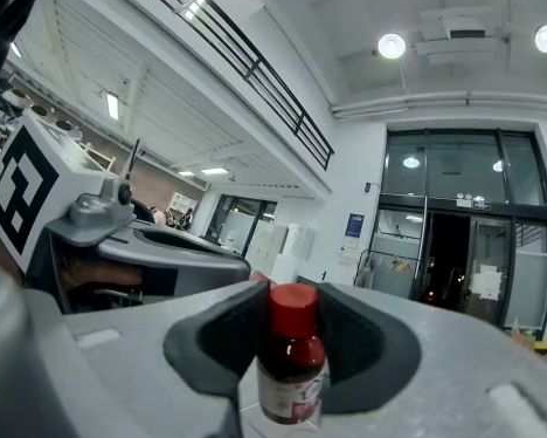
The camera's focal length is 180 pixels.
Operator: Going by depth from the camera, is the point at (343, 262) the nearer one relative to the point at (188, 170)? (yes/no)
Robot: Yes
Operator: Going by depth from the camera, is the point at (444, 96) the nearer one relative to the point at (248, 232)? (yes/no)
Robot: Yes
Operator: Say the depth of the point at (441, 178).
Robot: 8.8 feet
Operator: Taking depth into account, what's the distance between the point at (248, 232) and the point at (188, 170)?
Robot: 9.5 feet
Operator: depth from camera for the point at (331, 39)
Robot: 9.4 feet
Operator: Guess how far the point at (442, 157) is from the lens.
Robot: 8.9 feet
Operator: What's the distance between the point at (441, 178) and the point at (331, 39)?
Robot: 13.9 feet
